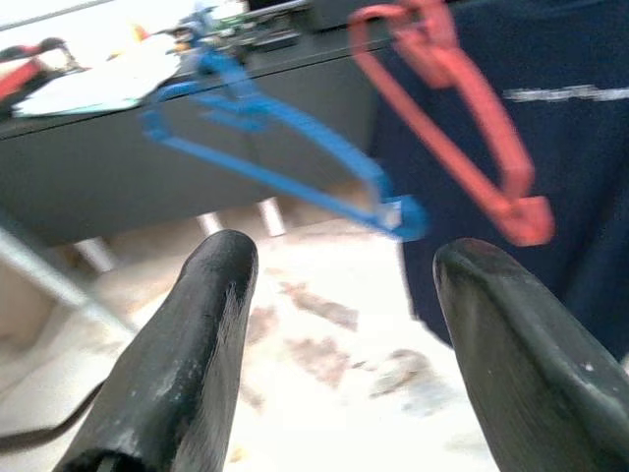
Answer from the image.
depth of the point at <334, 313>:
1.029 m
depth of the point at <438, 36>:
0.372 m
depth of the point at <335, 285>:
1.099 m
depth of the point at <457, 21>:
0.367 m
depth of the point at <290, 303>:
1.081 m
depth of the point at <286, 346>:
0.984 m
